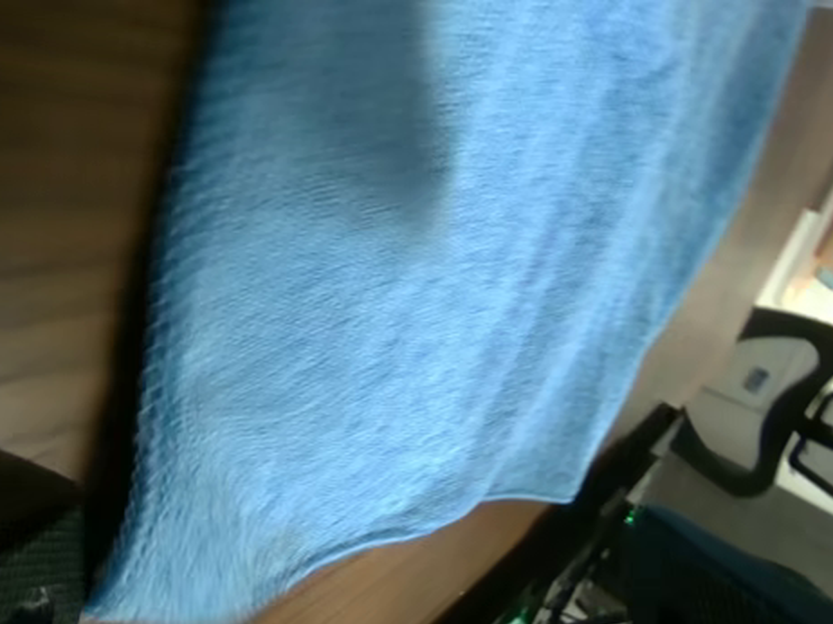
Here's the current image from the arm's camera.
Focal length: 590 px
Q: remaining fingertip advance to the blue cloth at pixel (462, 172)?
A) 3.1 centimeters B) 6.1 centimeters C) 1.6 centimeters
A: B) 6.1 centimeters
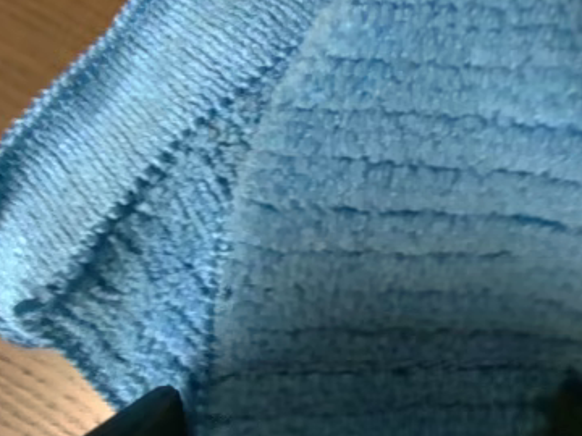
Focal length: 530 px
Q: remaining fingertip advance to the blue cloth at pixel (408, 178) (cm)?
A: 1.5 centimeters
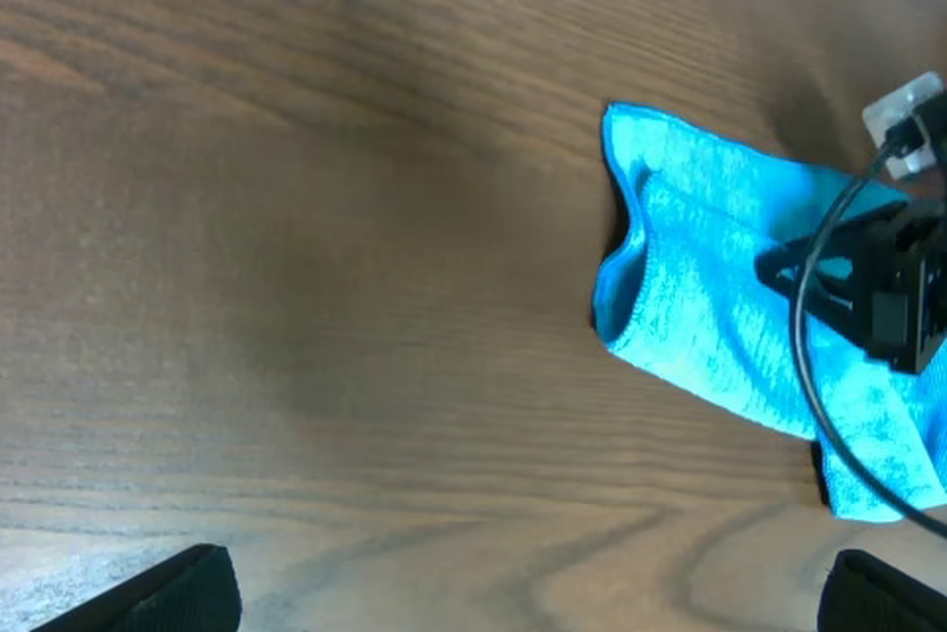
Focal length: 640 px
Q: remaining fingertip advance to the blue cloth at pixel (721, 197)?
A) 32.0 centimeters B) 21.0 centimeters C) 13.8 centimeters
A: A) 32.0 centimeters
